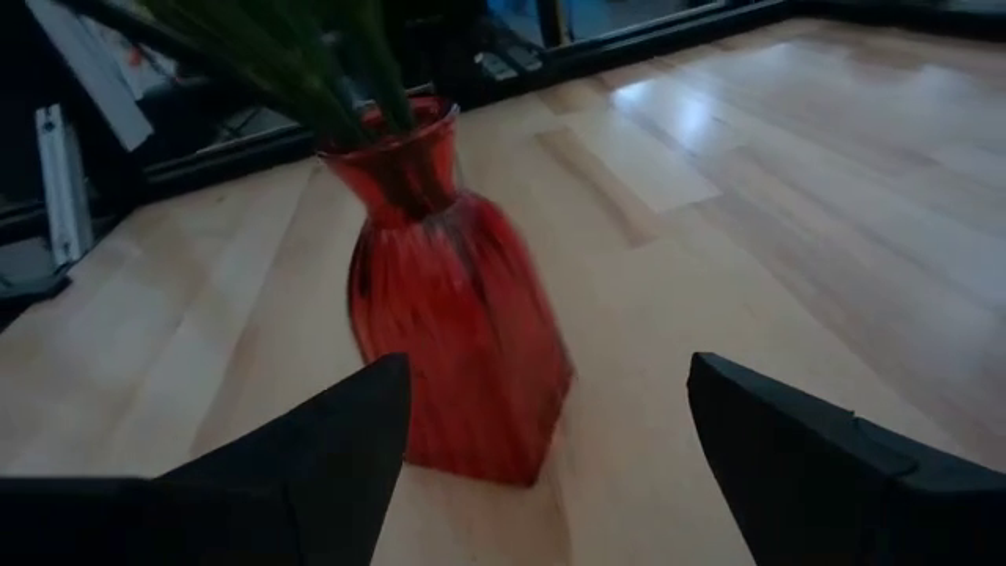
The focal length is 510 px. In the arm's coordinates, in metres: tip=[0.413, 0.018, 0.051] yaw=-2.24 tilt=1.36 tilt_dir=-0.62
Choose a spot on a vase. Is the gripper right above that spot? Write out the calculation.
Vase: at (448, 340)
Where the gripper would land: (600, 532)
Error right in the picture ≈ -0.030 m
Error up in the picture ≈ 0.028 m
Picture right, in the arm's axes = (cos(yaw), sin(yaw)) = (cos(-2.24), sin(-2.24)) = (-0.620, -0.784)
Picture up, in the arm's axes = (-sin(yaw), cos(yaw)) = (0.784, -0.620)
Move = error right * picture right + error up * picture up = -0.030 * (-0.620, -0.784) + 0.028 * (0.784, -0.620) = (0.041, 0.006) m
Goal = tip + move = (0.413, 0.018) + (0.041, 0.006) = (0.454, 0.024) m
Length of the move = sqrt(0.041^2 + 0.006^2) = 0.041 m
Lined up (within 0.02 m)? 0.041 >= 0.02, so no
